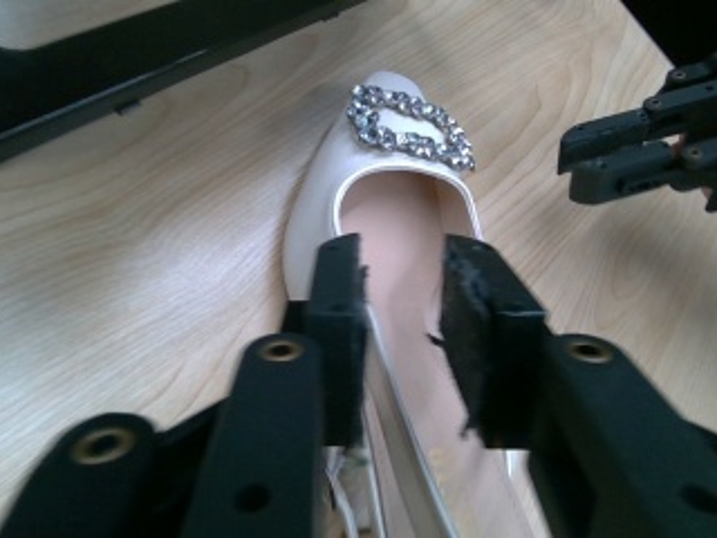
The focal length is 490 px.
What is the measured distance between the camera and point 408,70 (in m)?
0.282

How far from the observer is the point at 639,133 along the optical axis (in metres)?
0.236

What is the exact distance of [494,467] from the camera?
21.6cm

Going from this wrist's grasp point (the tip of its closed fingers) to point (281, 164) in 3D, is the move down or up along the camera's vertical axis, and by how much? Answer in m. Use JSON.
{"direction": "up", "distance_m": 0.050}

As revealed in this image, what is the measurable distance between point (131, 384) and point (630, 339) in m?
0.268

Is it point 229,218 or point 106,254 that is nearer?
point 106,254

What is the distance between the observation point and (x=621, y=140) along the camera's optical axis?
23.8cm

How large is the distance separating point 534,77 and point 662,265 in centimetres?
15.5

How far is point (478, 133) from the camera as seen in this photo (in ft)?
0.952

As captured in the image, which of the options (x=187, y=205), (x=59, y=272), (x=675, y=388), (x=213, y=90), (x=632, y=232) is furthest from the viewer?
(x=632, y=232)

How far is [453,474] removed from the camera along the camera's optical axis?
0.207 metres

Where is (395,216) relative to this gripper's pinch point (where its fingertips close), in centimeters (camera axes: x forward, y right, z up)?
(10.8, 0.8, 2.6)

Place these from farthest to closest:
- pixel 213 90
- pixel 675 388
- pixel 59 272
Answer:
pixel 675 388 → pixel 213 90 → pixel 59 272

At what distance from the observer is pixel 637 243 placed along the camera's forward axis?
0.324 metres

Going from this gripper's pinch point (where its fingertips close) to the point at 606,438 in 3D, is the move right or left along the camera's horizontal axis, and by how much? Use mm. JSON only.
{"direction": "right", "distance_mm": 20}

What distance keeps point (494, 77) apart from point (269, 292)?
0.715ft

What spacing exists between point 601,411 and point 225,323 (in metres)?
0.149

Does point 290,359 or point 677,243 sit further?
point 677,243

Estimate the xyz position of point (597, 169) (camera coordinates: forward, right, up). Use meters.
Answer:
(0.217, 0.106, 0.044)

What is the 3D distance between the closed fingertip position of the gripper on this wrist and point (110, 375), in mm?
112

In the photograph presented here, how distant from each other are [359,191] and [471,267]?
4.81 inches

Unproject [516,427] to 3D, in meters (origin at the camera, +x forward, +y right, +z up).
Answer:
(0.085, 0.028, -0.028)

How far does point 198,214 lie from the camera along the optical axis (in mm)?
197

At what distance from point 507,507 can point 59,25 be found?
0.279 meters

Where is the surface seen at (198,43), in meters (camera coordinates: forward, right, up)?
(0.211, -0.070, 0.098)

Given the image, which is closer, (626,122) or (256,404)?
(256,404)

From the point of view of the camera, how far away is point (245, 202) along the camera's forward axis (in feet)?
0.681
